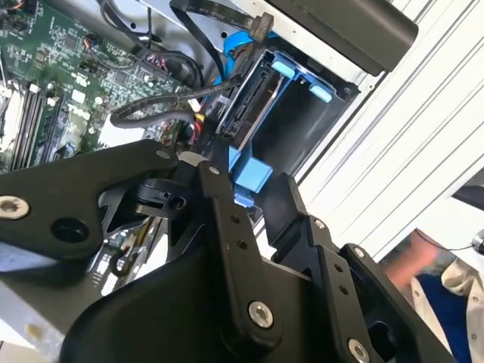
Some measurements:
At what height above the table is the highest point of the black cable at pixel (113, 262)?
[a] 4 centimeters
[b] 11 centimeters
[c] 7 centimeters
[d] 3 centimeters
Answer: [c] 7 centimeters
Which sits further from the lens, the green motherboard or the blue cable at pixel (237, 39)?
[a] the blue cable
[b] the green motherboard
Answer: [b] the green motherboard
